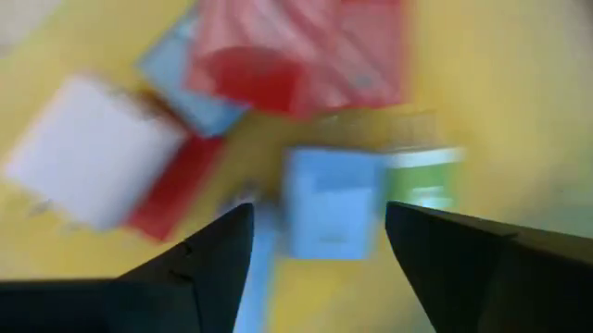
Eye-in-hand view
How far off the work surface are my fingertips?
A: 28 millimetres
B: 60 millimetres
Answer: B
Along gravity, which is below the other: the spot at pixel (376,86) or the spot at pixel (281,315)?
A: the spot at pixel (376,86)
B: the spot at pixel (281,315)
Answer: B
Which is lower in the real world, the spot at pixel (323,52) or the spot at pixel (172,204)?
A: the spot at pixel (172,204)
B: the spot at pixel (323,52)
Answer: A
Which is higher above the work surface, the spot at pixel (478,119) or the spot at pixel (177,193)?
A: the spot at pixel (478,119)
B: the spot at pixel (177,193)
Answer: B
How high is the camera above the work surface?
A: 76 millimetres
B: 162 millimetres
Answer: B
